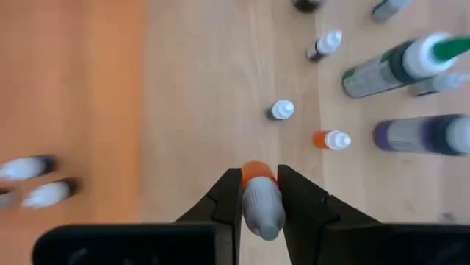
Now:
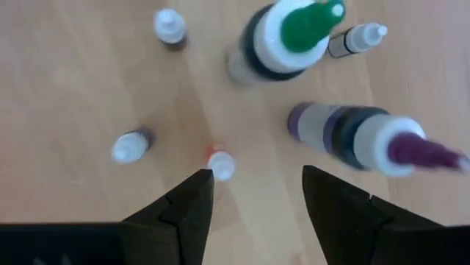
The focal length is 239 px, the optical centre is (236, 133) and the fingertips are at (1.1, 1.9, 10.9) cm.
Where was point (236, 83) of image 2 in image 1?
[347, 94]
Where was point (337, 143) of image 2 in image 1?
[436, 136]
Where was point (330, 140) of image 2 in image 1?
[427, 135]
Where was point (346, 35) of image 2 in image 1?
[433, 79]
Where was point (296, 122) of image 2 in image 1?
[384, 131]
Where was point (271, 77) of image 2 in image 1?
[403, 82]
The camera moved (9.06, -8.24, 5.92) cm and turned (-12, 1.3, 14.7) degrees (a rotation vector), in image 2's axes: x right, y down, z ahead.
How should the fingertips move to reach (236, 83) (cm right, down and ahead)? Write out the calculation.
Match in image 1: (347, 94)
Lens distortion: small
Corrected for the turn = (347, 94) rotated by (12, -1.3, -14.7) degrees = (327, 12)
Shift in x = 327 − 236 = 91 px
Pixels from centre = 327 − 236 = 91 px
Depth = (focal length × move right − pixels from centre × move ahead) / shift = (239 × 9.06 − 91 × 5.92) / 91 = (2165.34 − 538.72) / 91 = 1626.62 / 91 = 17.9 cm
Right of the camera = (x − centre x) × depth / focal length = (236 − 236) × 17.9 / 239 = 0.0 cm
Down from the camera = (y − centre y) × depth / focal length = (83 − 133) × 17.9 / 239 = -3.7 cm
From the fingertips = (right, down, depth) − fingertips = (0.0, -3.7, 17.9) − (1.1, 1.9, 10.9) = (-1.1, -5.6, 7.0) cm
Between the fingers? no
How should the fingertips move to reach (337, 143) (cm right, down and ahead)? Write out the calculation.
Match in image 1: (436, 136)
Lens distortion: small
Corrected for the turn = (436, 136) rotated by (12, -1.3, -14.7) degrees = (423, 34)
Shift in y = 34 − 143 = -109 px
Pixels from centre = 34 − 133 = -99 px
Depth = (focal length × move down − pixels from centre × move ahead) / shift = (239 × (-8.24) − (-99) × 5.92) / (-109) = (-1969.36 − (-586.08)) / (-109) = -1383.28 / (-109) = 12.7 cm
Right of the camera = (x − centre x) × depth / focal length = (337 − 236) × 12.7 / 239 = 5.4 cm
Down from the camera = (y − centre y) × depth / focal length = (143 − 133) × 12.7 / 239 = 0.5 cm
From the fingertips = (right, down, depth) − fingertips = (5.4, 0.5, 12.7) − (1.1, 1.9, 10.9) = (4.3, -1.4, 1.8) cm
Between the fingers? no
